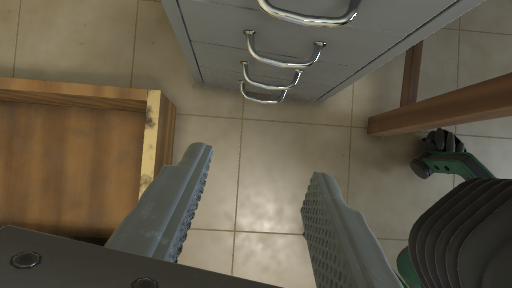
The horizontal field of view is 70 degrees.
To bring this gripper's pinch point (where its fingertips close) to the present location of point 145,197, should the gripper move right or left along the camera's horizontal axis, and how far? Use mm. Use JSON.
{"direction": "left", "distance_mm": 36}

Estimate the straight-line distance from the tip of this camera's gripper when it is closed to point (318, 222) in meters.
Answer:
0.045

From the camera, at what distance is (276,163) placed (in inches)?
40.13

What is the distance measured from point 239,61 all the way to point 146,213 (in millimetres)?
655

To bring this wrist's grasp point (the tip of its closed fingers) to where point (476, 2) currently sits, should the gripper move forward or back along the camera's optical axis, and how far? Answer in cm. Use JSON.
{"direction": "forward", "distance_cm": 20.0}

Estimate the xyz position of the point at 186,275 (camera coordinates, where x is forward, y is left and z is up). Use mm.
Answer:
(70, 13, -25)

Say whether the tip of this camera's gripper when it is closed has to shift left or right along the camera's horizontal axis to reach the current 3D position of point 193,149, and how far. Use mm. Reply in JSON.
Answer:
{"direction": "left", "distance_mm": 29}

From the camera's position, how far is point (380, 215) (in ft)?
3.392

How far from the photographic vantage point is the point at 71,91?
0.762 metres

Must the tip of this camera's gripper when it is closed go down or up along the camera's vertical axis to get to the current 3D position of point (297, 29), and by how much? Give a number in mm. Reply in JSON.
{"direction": "up", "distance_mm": 182}

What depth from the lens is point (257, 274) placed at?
100.1cm

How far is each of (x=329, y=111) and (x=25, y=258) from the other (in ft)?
3.318

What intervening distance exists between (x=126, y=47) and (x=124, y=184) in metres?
0.372

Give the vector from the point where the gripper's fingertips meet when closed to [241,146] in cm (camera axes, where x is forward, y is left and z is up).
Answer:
(82.9, 4.1, 1.1)

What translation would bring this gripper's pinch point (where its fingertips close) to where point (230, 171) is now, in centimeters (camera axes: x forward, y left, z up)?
(82.4, 7.1, -5.7)

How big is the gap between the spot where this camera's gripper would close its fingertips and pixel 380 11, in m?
0.339

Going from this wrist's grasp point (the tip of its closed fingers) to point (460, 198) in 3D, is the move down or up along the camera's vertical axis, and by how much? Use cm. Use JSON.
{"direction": "down", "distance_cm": 7.8}

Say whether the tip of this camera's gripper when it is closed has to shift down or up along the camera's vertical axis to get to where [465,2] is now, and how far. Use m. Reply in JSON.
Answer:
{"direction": "up", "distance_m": 0.168}

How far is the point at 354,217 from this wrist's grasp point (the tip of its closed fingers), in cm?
5.8

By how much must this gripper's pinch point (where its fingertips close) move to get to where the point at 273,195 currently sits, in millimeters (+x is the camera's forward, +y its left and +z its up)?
(830, -47, -124)
